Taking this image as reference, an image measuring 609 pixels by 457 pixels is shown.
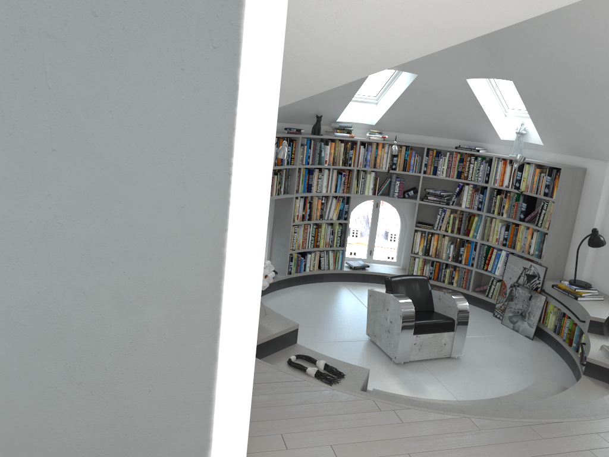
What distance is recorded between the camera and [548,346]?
6113 millimetres

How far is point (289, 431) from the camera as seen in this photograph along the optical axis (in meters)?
2.92

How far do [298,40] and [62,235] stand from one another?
1817 mm

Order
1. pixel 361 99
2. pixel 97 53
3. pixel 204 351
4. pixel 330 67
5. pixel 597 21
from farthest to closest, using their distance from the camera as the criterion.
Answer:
1. pixel 361 99
2. pixel 597 21
3. pixel 330 67
4. pixel 204 351
5. pixel 97 53

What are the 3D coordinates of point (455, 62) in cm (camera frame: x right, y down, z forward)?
(170, -168, 591)

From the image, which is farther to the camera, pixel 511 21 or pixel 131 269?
pixel 511 21

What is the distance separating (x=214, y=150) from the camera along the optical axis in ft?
6.65

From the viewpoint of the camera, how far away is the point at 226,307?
219 centimetres

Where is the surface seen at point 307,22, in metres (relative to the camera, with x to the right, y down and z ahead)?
(0.02, -1.05, 2.92)

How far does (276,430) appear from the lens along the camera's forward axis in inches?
115

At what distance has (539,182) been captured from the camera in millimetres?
6390

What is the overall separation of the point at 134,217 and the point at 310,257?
17.6 feet

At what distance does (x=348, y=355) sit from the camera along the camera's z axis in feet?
17.7

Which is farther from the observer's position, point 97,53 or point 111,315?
point 111,315

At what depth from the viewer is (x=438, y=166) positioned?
7.21 meters

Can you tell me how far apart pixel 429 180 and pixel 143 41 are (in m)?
6.17

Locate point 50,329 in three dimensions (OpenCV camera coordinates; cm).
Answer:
(-97, 45, 201)

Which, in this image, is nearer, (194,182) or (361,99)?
(194,182)

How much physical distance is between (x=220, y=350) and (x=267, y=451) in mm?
855

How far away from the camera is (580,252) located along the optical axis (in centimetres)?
620

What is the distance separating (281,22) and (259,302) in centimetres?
113

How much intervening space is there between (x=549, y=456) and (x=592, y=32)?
123 inches

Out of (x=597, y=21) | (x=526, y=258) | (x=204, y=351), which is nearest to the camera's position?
(x=204, y=351)
